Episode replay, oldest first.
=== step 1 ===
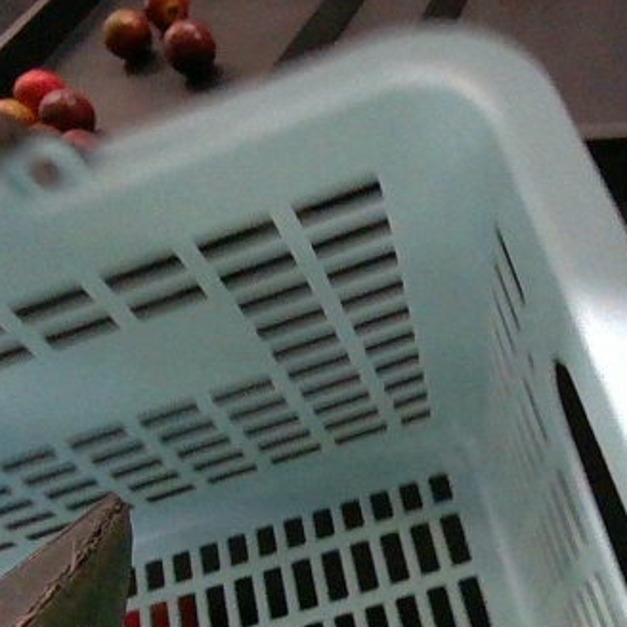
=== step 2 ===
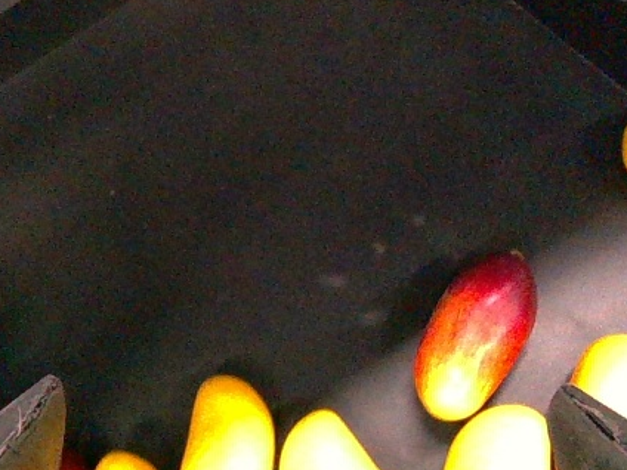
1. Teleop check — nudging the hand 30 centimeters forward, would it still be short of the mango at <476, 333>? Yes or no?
No.
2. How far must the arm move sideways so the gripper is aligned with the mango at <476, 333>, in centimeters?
12.7 to the right
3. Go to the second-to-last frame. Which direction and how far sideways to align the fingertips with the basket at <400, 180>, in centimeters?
0.3 to the left
